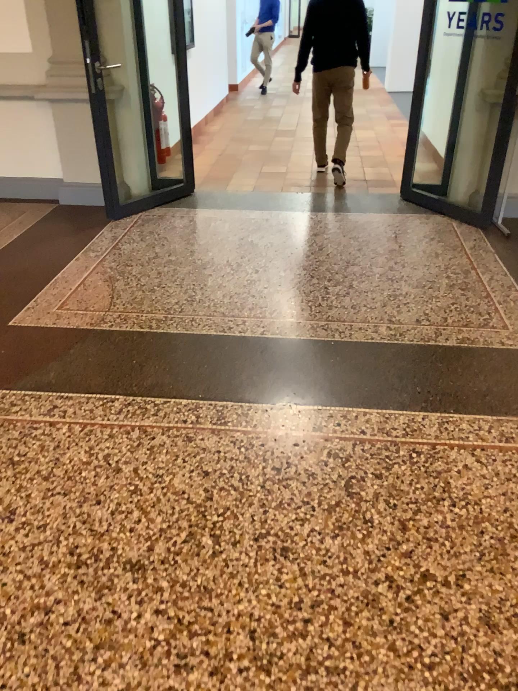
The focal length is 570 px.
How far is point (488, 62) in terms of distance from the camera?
13.2ft

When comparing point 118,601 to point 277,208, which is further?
point 277,208

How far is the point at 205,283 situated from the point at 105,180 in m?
1.49

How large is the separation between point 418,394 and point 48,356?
66.7 inches

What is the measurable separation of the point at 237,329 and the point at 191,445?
897 millimetres

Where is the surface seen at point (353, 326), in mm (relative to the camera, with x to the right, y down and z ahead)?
(490, -58, 2926)

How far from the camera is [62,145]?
4.61 m

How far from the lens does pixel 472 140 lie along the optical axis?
432cm

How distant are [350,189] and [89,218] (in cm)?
223

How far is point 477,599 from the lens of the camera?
1588 mm

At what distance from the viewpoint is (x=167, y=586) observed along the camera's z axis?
5.32ft

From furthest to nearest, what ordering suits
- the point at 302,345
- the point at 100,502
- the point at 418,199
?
the point at 418,199 > the point at 302,345 > the point at 100,502

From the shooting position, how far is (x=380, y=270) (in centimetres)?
355

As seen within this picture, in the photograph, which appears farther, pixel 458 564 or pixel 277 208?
pixel 277 208

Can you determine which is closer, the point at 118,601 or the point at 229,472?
the point at 118,601

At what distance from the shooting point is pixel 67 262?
3.68m

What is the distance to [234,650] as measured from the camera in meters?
1.46

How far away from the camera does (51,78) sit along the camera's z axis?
14.4 feet

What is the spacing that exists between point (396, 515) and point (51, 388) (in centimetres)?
152

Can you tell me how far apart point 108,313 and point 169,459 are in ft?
4.09

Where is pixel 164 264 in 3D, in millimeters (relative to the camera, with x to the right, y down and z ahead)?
(-593, -466, 3625)

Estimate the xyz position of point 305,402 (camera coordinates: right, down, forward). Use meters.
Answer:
(0.19, 0.27, 2.36)

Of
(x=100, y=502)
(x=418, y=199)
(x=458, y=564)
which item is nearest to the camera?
(x=458, y=564)
